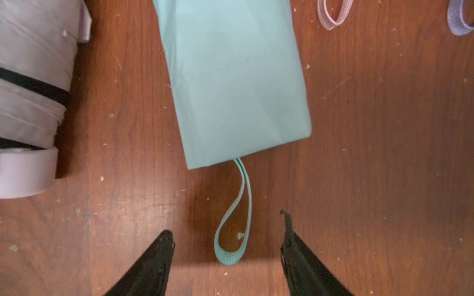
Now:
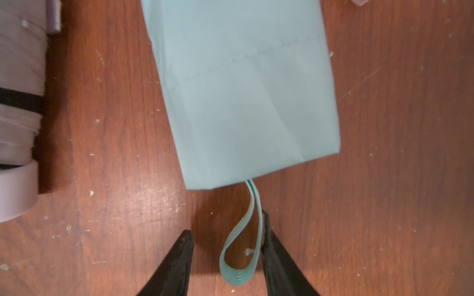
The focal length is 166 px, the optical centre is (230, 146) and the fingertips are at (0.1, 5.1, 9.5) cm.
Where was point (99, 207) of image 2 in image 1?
[107, 192]
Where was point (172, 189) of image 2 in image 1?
[174, 177]
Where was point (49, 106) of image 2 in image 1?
[72, 101]
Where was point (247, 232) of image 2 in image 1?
[239, 217]
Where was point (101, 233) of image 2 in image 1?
[107, 216]
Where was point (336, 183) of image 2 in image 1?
[315, 173]
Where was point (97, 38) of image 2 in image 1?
[117, 47]
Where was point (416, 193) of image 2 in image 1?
[384, 183]
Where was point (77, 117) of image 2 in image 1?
[95, 112]
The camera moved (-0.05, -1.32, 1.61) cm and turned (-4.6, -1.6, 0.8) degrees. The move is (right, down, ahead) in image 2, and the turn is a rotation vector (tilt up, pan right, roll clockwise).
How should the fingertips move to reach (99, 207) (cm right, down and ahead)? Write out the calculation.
Same point in image 1: (107, 192)
Lens distortion: small
Without the rotation = (107, 192) rotated by (4.6, 1.6, -0.8) degrees = (117, 179)
Disparity in y = 179 − 207 = -28 px
Pixels from centre = 179 − 146 = 33 px
Depth = (focal length × move down − pixels from centre × move ahead) ÷ disparity = (166 × (-1.32) − 33 × 1.61) ÷ (-28) = (-219.12 − 53.13) ÷ (-28) = -272.25 ÷ (-28) = 9.7 cm
Right of the camera ≈ -7.7 cm
Down from the camera ≈ 3.4 cm
From the fingertips = (right, down, depth) − fingertips = (-7.7, 3.4, 9.7) − (0.1, 5.1, 9.5) = (-7.8, -1.7, 0.2) cm
Between the fingers? no
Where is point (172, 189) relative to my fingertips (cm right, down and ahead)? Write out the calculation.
Same point in image 1: (174, 177)
Lens distortion: small
Without the rotation = (174, 177) rotated by (4.6, 1.6, -0.8) degrees = (180, 164)
Disparity in y = 164 − 189 = -25 px
Pixels from centre = 164 − 146 = 18 px
Depth = (focal length × move down − pixels from centre × move ahead) ÷ disparity = (166 × (-1.32) − 18 × 1.61) ÷ (-25) = (-219.12 − 28.98) ÷ (-25) = -248.1 ÷ (-25) = 9.9 cm
Right of the camera ≈ -3.5 cm
Down from the camera ≈ 2.4 cm
From the fingertips = (right, down, depth) − fingertips = (-3.5, 2.4, 9.9) − (0.1, 5.1, 9.5) = (-3.6, -2.7, 0.4) cm
Between the fingers? no
